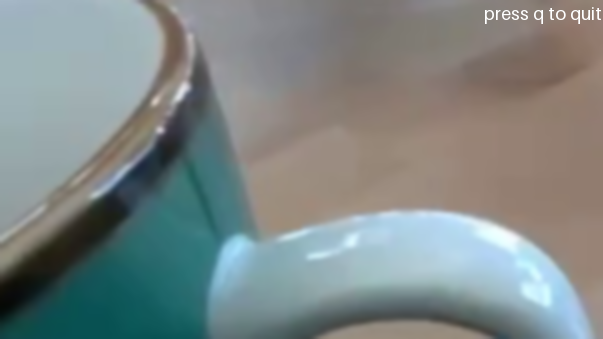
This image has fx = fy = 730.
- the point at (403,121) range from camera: 31.4cm
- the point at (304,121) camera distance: 32.2cm
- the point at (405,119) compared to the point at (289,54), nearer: the point at (405,119)
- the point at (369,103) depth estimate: 32.9cm
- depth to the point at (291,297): 8.2cm
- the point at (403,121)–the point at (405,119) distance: 0.2cm
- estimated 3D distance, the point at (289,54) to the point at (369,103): 6.5cm
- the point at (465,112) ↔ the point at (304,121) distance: 6.9cm
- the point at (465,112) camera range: 31.3cm
